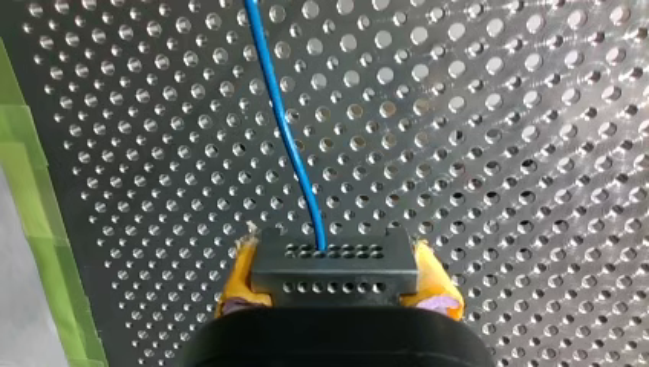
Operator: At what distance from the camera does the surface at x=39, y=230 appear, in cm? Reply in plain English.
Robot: The surface at x=39, y=230 sits 37.3 centimeters from the camera.
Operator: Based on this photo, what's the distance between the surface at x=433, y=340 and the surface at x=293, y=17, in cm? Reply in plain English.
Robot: Straight-line distance, the surface at x=433, y=340 to the surface at x=293, y=17: 23.1 centimeters.
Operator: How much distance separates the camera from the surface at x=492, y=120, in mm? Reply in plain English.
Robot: In this image, the depth of the surface at x=492, y=120 is roughly 267 millimeters.
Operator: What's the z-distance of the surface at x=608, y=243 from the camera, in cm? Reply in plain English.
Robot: The estimated depth of the surface at x=608, y=243 from the camera is 28.4 centimeters.
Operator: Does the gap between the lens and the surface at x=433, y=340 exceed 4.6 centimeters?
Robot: Yes
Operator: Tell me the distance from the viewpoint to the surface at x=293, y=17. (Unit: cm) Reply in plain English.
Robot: The surface at x=293, y=17 sits 26.7 centimeters from the camera.
